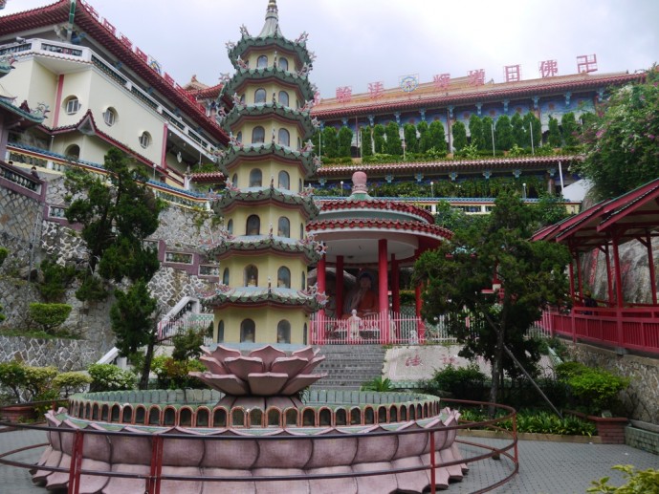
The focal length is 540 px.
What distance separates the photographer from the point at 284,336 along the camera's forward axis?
1062 cm

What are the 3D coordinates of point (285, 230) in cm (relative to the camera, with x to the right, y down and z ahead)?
(-92, -34, 1121)

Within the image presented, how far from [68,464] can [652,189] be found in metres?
12.4

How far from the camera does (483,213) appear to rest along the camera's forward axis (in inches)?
1329

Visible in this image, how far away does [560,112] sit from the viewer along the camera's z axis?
47.8 m

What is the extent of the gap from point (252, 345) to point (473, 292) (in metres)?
6.29

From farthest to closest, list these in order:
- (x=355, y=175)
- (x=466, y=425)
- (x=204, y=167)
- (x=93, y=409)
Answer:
(x=204, y=167) → (x=355, y=175) → (x=93, y=409) → (x=466, y=425)

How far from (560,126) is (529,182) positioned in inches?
389

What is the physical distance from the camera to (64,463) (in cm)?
834

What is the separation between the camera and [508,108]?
49.0m

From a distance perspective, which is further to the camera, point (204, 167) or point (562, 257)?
point (204, 167)

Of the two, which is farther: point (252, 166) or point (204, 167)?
point (204, 167)

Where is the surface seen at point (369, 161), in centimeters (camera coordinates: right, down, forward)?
(325, -688, 4350)

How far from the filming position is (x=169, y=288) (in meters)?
23.2

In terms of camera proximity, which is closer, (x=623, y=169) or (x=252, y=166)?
(x=252, y=166)

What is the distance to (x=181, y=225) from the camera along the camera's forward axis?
27868mm

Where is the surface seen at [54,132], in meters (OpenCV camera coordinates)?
(-15.17, -6.32, 29.63)

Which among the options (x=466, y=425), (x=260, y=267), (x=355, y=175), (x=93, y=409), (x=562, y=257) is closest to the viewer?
(x=466, y=425)

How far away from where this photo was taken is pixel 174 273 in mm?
23587

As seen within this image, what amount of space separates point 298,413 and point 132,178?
13.8 metres

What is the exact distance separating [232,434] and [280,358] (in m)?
1.88

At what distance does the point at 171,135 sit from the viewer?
3877cm

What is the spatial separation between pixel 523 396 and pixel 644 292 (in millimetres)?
8473
